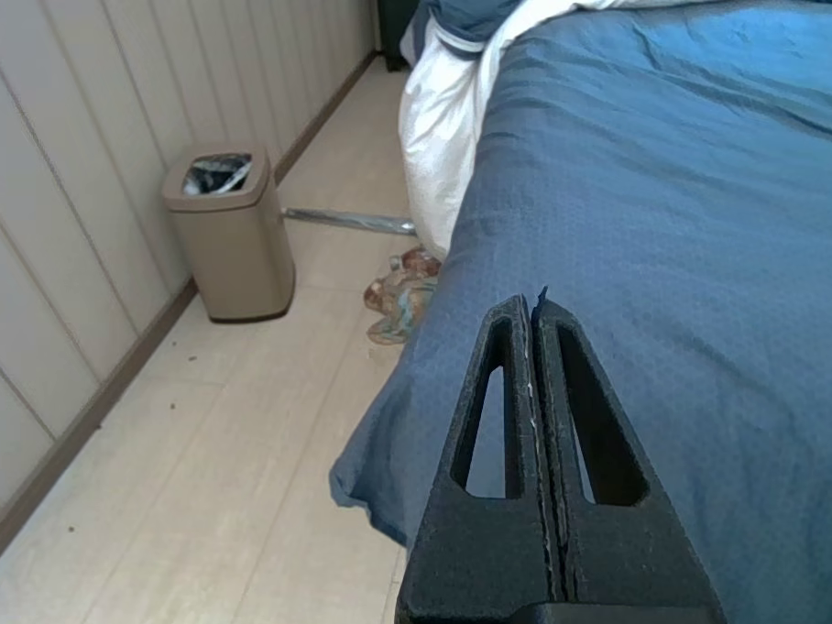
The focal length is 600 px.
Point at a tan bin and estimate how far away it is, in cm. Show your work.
Location: (229, 223)
Endpoints: (208, 144), (249, 320)
Apparent span = √((249 - 208)² + (320 - 144)²) = 181 px
Actual span ≈ 32.0 cm
Distance = focal length · actual span / apparent span = 600 · 32.0 / 181 = 106.1 cm
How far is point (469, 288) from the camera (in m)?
0.417
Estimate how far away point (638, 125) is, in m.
0.557
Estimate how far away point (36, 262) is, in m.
0.809
